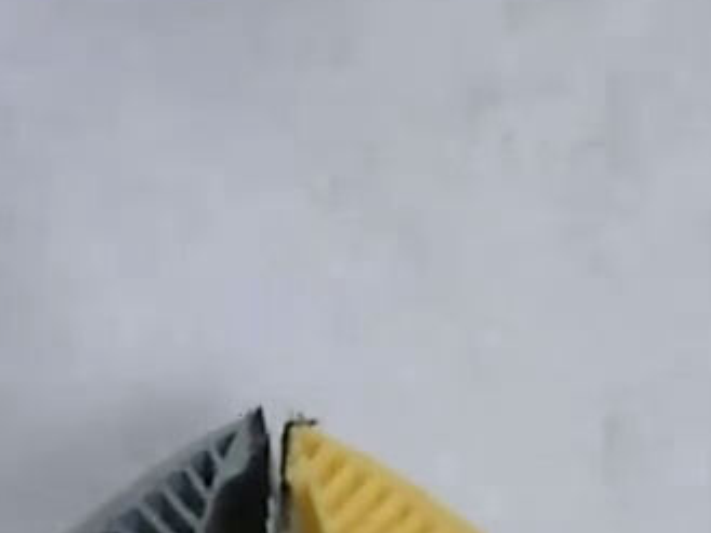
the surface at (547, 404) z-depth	15.4 cm.
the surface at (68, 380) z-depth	16.6 cm.
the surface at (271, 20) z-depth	17.8 cm.
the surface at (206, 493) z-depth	11.5 cm.
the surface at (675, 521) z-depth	14.6 cm.
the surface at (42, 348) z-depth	16.8 cm.
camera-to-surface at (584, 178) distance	16.1 cm.
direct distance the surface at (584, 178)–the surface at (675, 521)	5.5 cm.
